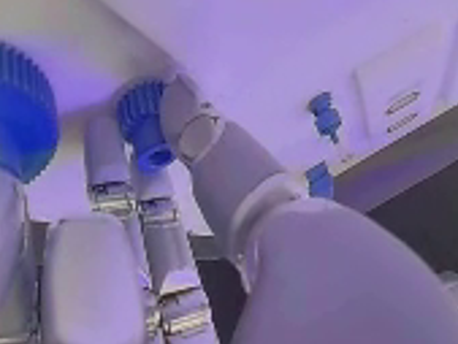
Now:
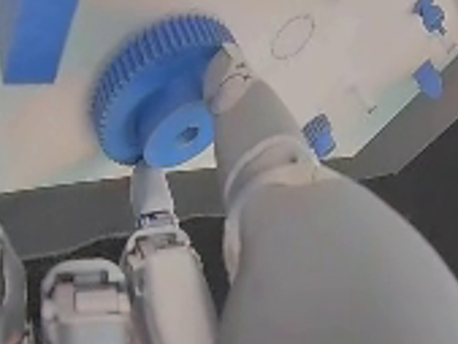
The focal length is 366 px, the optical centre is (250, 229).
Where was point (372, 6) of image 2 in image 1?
[250, 91]
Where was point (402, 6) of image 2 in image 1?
[293, 100]
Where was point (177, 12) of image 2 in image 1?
out of view
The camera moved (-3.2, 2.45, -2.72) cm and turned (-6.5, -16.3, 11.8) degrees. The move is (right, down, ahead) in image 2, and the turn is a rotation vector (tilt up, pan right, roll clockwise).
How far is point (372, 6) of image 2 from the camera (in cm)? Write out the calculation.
Match in image 1: (250, 91)
Lens distortion: too large to triangulate
Depth by eye ≈ 17.0 cm
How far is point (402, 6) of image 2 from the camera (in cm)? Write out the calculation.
Match in image 1: (293, 100)
Lens distortion: too large to triangulate
Depth by eye ≈ 18.5 cm
